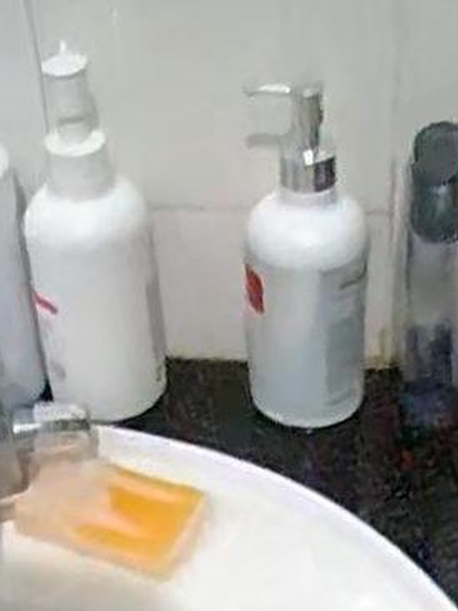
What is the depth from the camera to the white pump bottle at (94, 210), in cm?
60.2
